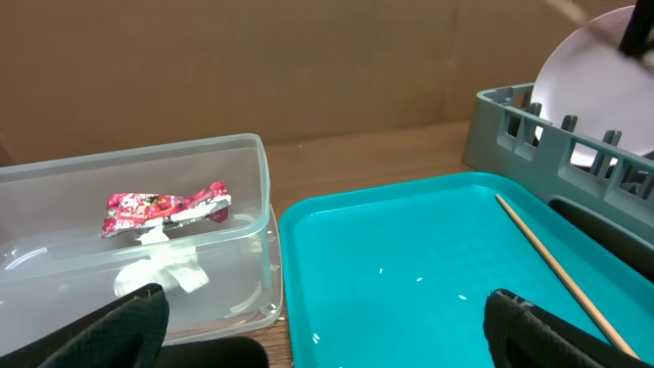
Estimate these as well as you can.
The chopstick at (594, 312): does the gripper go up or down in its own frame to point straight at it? Down
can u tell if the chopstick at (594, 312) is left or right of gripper Right
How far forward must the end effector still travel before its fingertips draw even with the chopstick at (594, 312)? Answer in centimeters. ~12 cm
